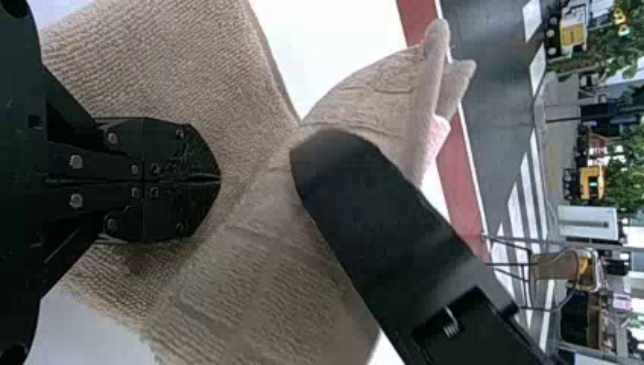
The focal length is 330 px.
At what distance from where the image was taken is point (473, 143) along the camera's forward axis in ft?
9.631

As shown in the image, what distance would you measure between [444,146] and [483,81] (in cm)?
125.2

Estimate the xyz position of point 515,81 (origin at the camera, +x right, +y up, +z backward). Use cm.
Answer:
(248.0, 127.9, -418.2)

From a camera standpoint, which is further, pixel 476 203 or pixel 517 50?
pixel 517 50

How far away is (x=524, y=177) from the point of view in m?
4.441

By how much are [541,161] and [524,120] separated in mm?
1151

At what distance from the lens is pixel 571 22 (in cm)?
546.3

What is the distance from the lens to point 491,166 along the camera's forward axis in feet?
10.909

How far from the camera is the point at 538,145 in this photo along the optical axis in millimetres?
5165

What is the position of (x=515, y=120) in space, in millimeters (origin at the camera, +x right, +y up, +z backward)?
(2454, 765, -4144)

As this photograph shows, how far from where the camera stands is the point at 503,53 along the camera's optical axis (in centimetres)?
375.7

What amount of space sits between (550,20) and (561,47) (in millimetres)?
507

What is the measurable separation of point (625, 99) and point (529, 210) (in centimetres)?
279.4

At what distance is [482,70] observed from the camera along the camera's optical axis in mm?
3187

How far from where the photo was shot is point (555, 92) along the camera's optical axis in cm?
574.9

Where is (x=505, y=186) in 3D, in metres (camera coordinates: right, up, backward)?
(2.063, -0.058, -3.691)

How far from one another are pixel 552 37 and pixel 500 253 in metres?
4.400

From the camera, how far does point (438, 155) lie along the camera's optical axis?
2.360 metres

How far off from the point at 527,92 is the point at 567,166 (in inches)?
79.25
